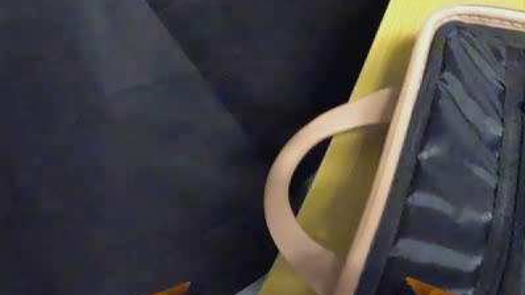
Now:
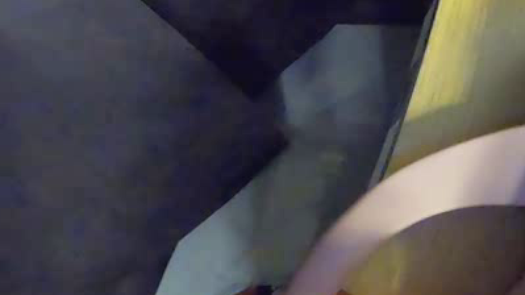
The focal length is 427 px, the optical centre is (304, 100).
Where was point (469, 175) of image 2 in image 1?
[363, 108]
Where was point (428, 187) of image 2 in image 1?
[345, 112]
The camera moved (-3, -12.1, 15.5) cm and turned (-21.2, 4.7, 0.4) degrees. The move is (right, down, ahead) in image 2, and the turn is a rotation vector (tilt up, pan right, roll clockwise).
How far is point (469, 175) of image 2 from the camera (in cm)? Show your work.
Same point in image 1: (363, 108)
Lens distortion: too large to triangulate
Depth by eye ≈ 11.2 cm
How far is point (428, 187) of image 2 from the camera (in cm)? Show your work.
Same point in image 1: (345, 112)
Lens distortion: too large to triangulate
Depth by eye ≈ 11.2 cm
